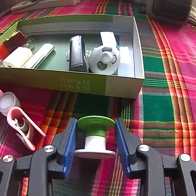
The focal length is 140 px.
Q: Can you tell how far the white panda-faced gadget at (x=104, y=59) is from the camera? A rough figure will do.
A: About 16 centimeters
Q: Which is further off, the box at (x=59, y=79) or the green-and-white spool at (x=95, y=136)?
A: The box
Q: Would you say the round pot at (x=8, y=103) sits under 33 centimeters away from the camera? Answer yes or no.
A: Yes
Q: Compute the depth of point (x=91, y=38) in camera coordinates. A rough figure will do.
A: About 22 centimeters
Q: depth of point (x=65, y=120)
A rough figure will do.
A: About 14 centimeters
Q: Estimate the camera's range to point (x=195, y=37). A rough figure will do.
A: About 25 centimeters
Q: How far is it from the white panda-faced gadget at (x=104, y=59) over to the round pot at (x=8, y=103)? A rough figure will do.
A: About 13 centimeters
Q: Work out how far point (x=125, y=23) is from the camera's viewpoint. A rough figure will do.
A: About 21 centimeters
